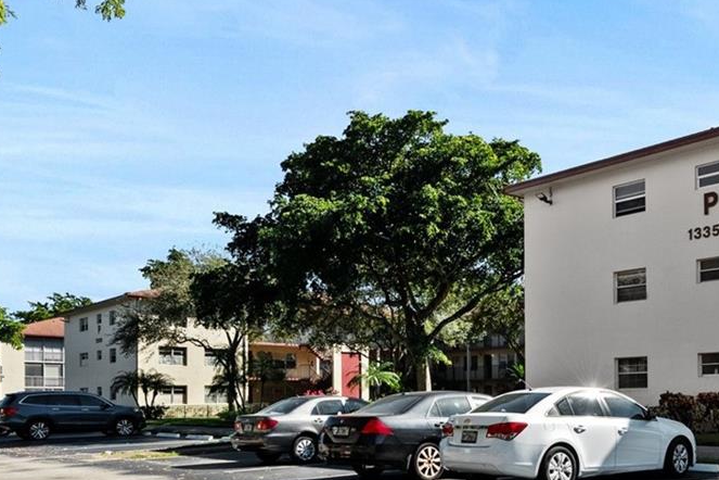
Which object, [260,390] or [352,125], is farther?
[260,390]

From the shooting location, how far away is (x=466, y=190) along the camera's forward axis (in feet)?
102

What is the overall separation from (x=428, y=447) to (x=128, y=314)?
4037cm

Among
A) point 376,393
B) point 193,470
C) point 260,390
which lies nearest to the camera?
point 193,470

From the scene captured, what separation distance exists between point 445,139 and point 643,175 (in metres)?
8.07

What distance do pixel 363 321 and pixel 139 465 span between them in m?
19.7

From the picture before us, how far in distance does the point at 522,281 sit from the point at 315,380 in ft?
96.1

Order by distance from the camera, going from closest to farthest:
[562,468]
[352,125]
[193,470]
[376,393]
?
[562,468] < [193,470] < [352,125] < [376,393]

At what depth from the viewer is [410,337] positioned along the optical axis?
111ft

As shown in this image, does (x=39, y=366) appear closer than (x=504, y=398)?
No

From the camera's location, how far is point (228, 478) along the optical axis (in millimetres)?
15458

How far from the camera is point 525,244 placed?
99.1 feet

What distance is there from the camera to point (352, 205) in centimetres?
2899

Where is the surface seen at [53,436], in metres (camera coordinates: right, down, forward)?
(-11.24, 7.54, 32.97)

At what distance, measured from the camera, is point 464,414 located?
1217 centimetres

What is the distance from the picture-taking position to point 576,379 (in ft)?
90.6

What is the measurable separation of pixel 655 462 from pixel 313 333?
3061 centimetres

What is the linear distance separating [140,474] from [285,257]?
13.2 m

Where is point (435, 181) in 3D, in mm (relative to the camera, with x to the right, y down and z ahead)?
(2889, -2050, 30687)

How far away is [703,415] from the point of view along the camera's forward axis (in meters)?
22.4

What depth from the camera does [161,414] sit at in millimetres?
53085

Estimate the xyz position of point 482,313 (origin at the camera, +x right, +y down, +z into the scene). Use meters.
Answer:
(5.67, 3.35, 37.46)

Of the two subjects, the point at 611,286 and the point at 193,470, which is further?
the point at 611,286
